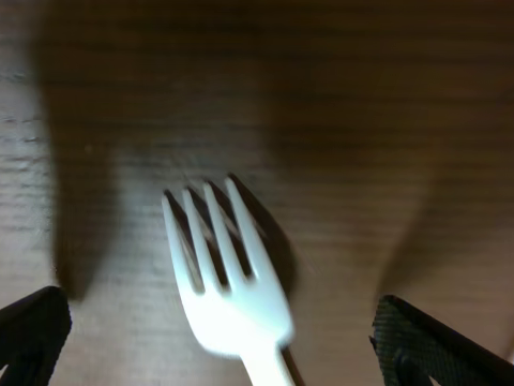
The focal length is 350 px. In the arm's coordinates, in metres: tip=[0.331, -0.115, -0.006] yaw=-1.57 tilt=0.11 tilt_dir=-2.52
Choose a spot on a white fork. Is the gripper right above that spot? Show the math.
White fork: at (239, 315)
Going straight down, the gripper lands at: (217, 319)
Gap right in the image ≈ 0.005 m
Gap up in the image ≈ 0.005 m
Image right, in the arm's axes = (cos(yaw), sin(yaw)) = (cos(-1.57), sin(-1.57)) = (0.001, -1.000)
Image up, in the arm's axes = (-sin(yaw), cos(yaw)) = (1.000, 0.001)
Move = gap right × image right + gap up × image up = 0.005 × (0.001, -1.000) + 0.005 × (1.000, 0.001) = (0.005, -0.005) m
Target = tip + move = (0.331, -0.115) + (0.005, -0.005) = (0.336, -0.120) m
Length of the move = √(0.005² + (-0.005)²) = 0.007 m
Lined up (within 0.02 m)? 0.007 < 0.02, so yes
